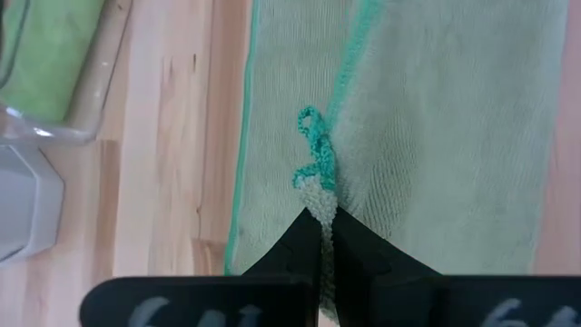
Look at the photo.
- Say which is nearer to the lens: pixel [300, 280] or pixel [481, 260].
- pixel [300, 280]
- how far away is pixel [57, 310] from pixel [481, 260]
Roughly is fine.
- approximately 39cm
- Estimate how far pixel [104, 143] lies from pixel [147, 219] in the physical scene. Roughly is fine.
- approximately 9cm
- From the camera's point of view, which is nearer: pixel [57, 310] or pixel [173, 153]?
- pixel [173, 153]
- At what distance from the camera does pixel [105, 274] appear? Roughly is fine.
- approximately 28cm
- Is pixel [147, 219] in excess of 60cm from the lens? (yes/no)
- no
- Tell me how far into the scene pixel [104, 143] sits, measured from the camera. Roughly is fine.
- approximately 29cm
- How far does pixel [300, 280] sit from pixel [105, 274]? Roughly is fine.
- approximately 32cm
